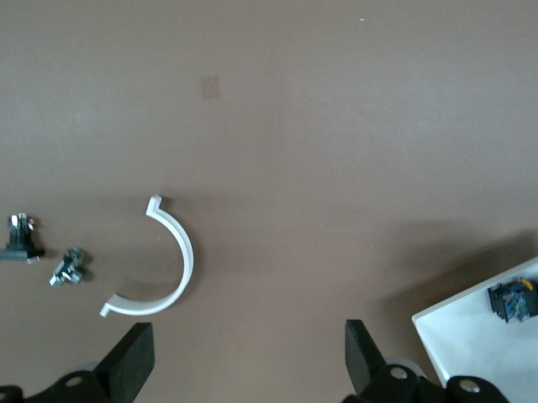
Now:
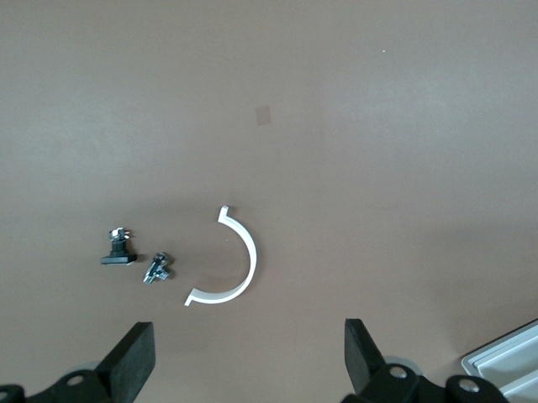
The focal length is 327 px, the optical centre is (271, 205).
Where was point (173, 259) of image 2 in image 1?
[90, 258]
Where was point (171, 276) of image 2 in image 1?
[86, 279]
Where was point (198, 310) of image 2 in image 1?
[118, 322]
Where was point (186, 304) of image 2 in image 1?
[102, 314]
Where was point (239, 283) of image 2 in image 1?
[171, 291]
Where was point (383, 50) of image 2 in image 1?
[362, 19]
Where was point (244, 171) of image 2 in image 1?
[183, 155]
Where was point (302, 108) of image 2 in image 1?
[259, 82]
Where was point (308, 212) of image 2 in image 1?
[258, 211]
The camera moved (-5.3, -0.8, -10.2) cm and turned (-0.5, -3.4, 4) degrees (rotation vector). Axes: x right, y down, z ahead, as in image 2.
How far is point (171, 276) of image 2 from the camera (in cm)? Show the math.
Same point in image 1: (86, 279)
Lens distortion: small
Corrected for the turn = (86, 279) rotated by (0.5, 3.4, -4) degrees = (116, 285)
Shift in x = 116 - 171 = -55 px
Pixels from centre = 116 - 271 = -155 px
Depth = (focal length * move right - pixels from centre * move ahead) / shift = (327 * (-5.3) - (-155) * (-10.2)) / (-55) = (-1733.1 - 1581) / (-55) = -3314.1 / (-55) = 60.3 cm
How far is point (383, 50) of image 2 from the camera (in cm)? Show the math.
Same point in image 1: (362, 19)
Lens distortion: small
Corrected for the turn = (362, 19) rotated by (0.5, 3.4, -4) degrees = (370, 5)
Shift in y = 5 - 50 = -45 px
Pixels from centre = 5 - 205 = -200 px
Depth = (focal length * move down - pixels from centre * move ahead) / shift = (327 * (-0.8) - (-200) * (-10.2)) / (-45) = (-261.6 - 2040) / (-45) = -2301.6 / (-45) = 51.1 cm
